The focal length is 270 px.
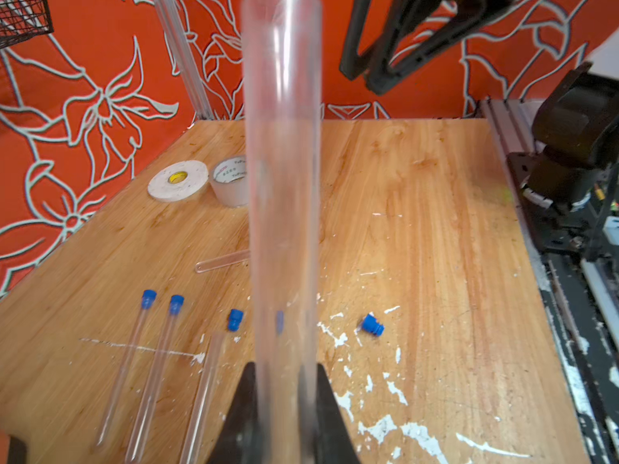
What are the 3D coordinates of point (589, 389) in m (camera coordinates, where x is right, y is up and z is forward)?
(0.236, -0.125, 0.248)

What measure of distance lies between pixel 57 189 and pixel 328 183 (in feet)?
1.65

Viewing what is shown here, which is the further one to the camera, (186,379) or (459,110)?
(459,110)

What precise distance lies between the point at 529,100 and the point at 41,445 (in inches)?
36.05

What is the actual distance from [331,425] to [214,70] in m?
0.85

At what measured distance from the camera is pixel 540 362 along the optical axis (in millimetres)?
264

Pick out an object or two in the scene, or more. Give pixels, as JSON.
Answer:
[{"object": "clear slender test tube", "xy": [283, 202]}]

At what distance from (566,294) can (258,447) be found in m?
0.37

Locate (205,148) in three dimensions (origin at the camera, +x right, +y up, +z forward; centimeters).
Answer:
(-25.3, 19.0, 63.3)

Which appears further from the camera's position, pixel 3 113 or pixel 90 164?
pixel 90 164

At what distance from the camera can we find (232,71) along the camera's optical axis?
71.4 cm

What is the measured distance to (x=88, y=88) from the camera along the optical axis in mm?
498

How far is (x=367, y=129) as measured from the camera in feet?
1.96

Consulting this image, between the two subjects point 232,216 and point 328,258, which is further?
point 232,216

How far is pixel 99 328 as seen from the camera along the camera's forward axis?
33.5 cm

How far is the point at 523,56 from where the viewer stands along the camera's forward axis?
1.798ft

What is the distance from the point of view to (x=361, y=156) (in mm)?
525

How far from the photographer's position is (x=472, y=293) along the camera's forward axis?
1.038 feet
